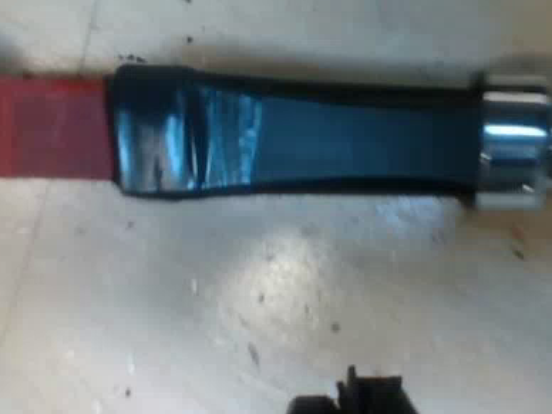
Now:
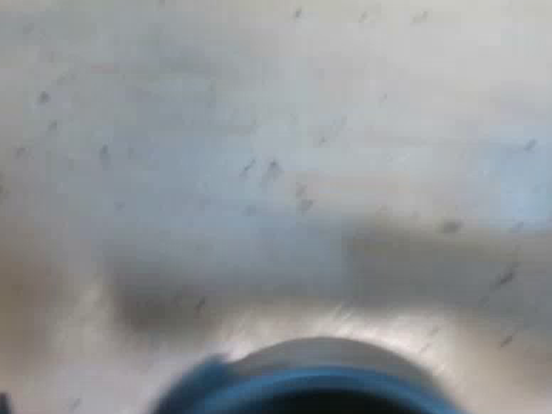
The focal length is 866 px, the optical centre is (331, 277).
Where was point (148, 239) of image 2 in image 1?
[289, 231]
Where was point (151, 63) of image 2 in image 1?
[368, 4]
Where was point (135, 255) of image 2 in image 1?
[265, 244]
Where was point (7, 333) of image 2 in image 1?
[52, 286]
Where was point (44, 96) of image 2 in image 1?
out of view
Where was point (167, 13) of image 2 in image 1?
out of view
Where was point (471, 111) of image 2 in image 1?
out of view
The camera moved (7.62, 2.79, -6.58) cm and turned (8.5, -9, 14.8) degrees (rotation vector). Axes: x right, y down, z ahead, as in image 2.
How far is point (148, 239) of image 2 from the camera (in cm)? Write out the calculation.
In image 1: (289, 231)
Lens distortion: small
With the camera's turn undone = (289, 231) rotated by (-8.5, 9, -14.8) degrees = (430, 353)
Shift in x = 430 − 148 = 282 px
Pixels from centre = 430 − 331 = 99 px
Depth = (focal length × move right − pixels from centre × move ahead) / shift = (866 × 7.62 − 99 × (-6.58)) / 282 = (6598.92 − (-651.42)) / 282 = 7250.34 / 282 = 25.7 cm
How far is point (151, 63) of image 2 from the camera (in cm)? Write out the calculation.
In image 1: (368, 4)
Lens distortion: small
With the camera's turn undone = (368, 4) rotated by (-8.5, 9, -14.8) degrees = (447, 119)
Shift in x = 447 − 151 = 296 px
Pixels from centre = 447 − 331 = 116 px
Depth = (focal length × move right − pixels from centre × move ahead) / shift = (866 × 7.62 − 116 × (-6.58)) / 296 = (6598.92 − (-763.28)) / 296 = 7362.2 / 296 = 24.9 cm
